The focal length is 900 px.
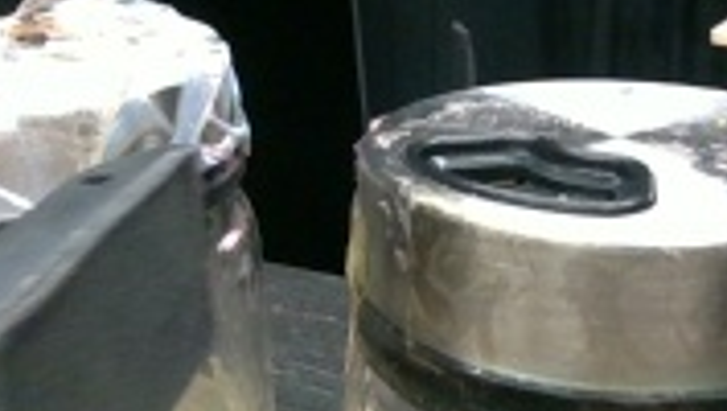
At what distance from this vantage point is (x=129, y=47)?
131mm

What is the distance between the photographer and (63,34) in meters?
0.136

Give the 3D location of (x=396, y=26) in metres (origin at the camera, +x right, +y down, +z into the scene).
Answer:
(0.060, -0.310, 1.541)

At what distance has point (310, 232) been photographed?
158.3 centimetres

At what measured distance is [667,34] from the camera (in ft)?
6.335

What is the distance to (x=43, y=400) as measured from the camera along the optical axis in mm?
69

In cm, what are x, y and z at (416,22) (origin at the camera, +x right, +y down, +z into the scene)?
(9.4, -31.4, 152.0)

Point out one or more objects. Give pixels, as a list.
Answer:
- jar (614, 326)

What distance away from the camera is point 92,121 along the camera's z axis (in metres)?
0.116

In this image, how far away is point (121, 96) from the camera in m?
0.117

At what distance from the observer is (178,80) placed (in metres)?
0.123

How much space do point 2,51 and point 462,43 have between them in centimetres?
146.1

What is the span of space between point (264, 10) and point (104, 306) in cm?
143.2

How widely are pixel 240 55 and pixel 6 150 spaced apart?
4.679 ft
